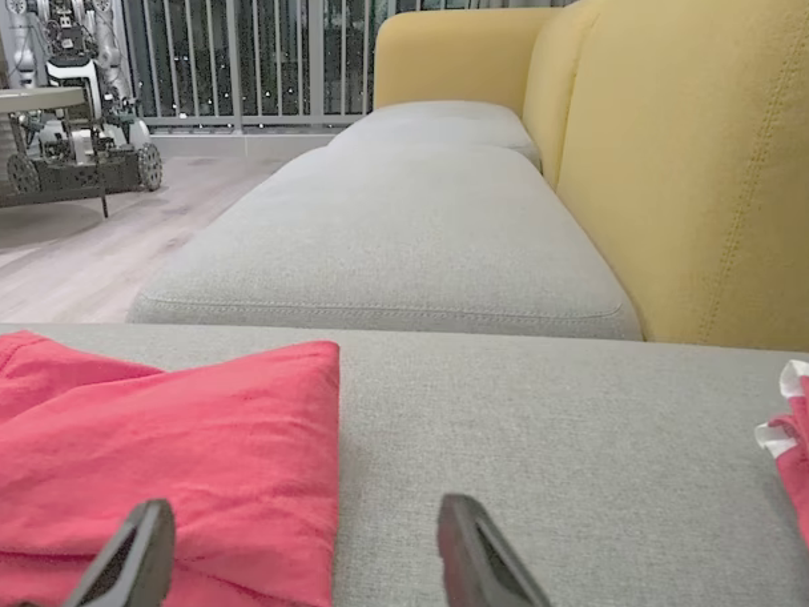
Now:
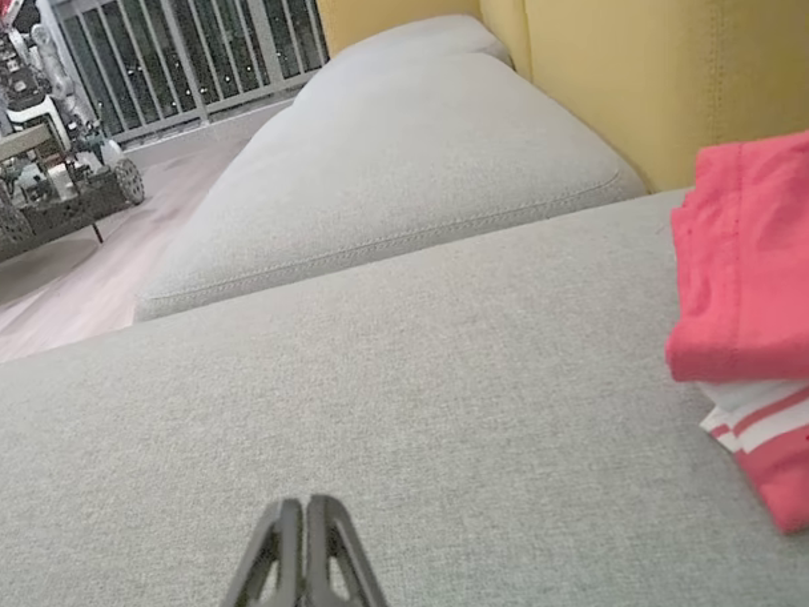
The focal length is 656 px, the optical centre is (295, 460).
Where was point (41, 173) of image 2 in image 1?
[64, 133]
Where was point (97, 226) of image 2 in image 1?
[106, 200]
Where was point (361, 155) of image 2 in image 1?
[387, 218]
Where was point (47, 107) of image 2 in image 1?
[88, 71]
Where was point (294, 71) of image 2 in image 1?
[335, 109]
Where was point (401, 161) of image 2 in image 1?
[423, 236]
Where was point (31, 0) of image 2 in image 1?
out of view
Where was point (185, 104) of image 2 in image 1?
[223, 108]
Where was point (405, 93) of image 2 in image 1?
[439, 170]
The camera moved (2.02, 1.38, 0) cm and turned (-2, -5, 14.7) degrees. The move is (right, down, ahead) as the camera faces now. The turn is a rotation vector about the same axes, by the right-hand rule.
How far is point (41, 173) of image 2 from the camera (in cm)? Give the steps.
Match in image 1: (64, 133)
Lens distortion: small
With the camera's turn undone = (64, 133) rotated by (2, 5, -14.7) degrees = (47, 177)
Shift in x = 47 - 41 = 6 px, too small to triangulate
Depth by eye ≈ 298.5 cm
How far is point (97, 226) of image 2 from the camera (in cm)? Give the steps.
Match in image 1: (106, 200)
Lens distortion: small
With the camera's turn undone = (106, 200) rotated by (2, 5, -14.7) degrees = (103, 229)
Shift in x = 103 - 97 = 6 px, too small to triangulate
Depth by eye ≈ 286.3 cm
